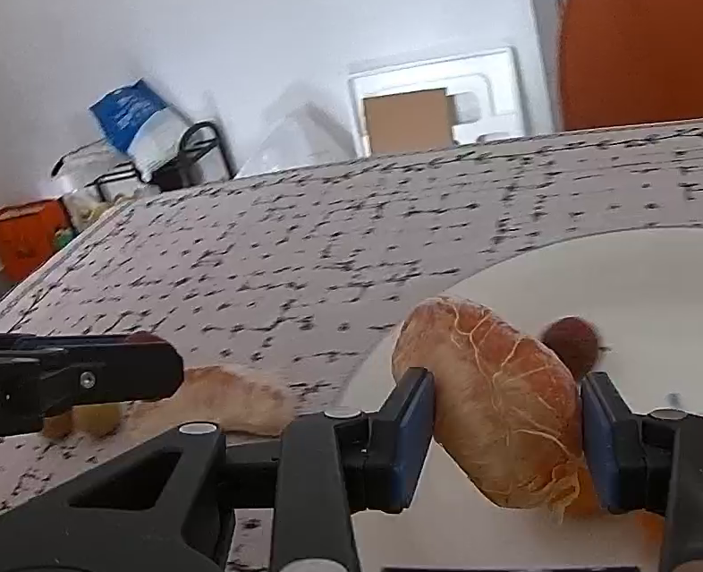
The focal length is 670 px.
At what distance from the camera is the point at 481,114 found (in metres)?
1.665

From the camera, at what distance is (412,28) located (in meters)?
1.639

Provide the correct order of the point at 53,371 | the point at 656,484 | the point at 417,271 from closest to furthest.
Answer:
the point at 656,484 < the point at 53,371 < the point at 417,271

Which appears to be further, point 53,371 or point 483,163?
point 483,163

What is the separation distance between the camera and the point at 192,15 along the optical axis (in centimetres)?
184.0

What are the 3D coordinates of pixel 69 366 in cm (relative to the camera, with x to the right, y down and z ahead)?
(-7.9, 2.3, 17.3)

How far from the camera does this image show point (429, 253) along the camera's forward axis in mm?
374

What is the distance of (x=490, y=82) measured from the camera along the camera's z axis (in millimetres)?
1616

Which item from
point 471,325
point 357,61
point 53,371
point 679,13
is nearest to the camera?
point 471,325

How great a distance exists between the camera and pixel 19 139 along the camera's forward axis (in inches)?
91.99

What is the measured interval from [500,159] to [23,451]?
369 mm

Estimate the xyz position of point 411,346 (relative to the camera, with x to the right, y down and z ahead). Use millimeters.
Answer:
(13, 13, 148)

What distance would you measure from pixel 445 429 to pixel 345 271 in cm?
25.6

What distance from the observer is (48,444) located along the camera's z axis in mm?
330

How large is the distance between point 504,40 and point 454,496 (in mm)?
1556

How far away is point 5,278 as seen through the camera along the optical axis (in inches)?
101.05

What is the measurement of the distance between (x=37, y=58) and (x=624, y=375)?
2402 millimetres

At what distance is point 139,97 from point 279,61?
18.67 inches

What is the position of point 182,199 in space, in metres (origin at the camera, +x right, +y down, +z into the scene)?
(-0.158, -0.076, 0.603)

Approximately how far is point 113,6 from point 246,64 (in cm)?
52.6

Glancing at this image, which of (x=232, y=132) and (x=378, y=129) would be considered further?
(x=232, y=132)

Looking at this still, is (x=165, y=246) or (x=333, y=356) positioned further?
(x=165, y=246)

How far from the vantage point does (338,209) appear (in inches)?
18.55
